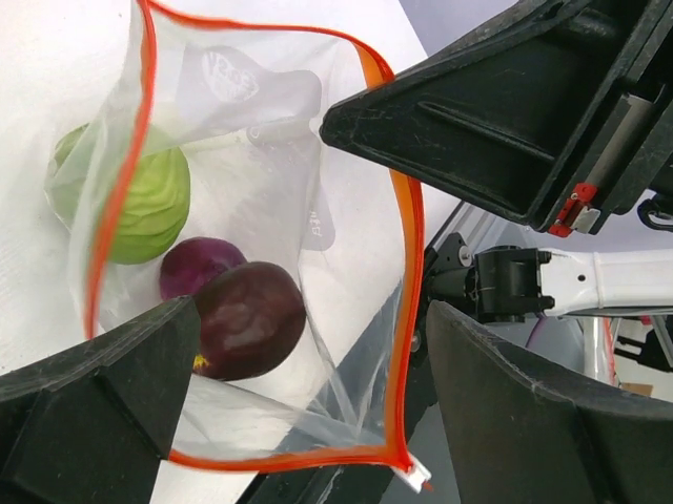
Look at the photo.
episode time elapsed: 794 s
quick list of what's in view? clear zip bag with orange trim, green cabbage-like item, two dark purple items, black gripper fingers, white and black robot arm part
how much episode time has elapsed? 794 s
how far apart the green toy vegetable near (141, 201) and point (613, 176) About 26.3 centimetres.
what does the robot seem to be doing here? It looks like it's putting produce-like items into a bag or taking them out.
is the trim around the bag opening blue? No, the trim around the bag opening is orange.
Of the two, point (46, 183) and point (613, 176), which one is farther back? Point (46, 183).
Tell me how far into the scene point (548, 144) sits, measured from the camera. About 15.6 centimetres.
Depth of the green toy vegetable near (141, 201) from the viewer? About 29.6 centimetres.
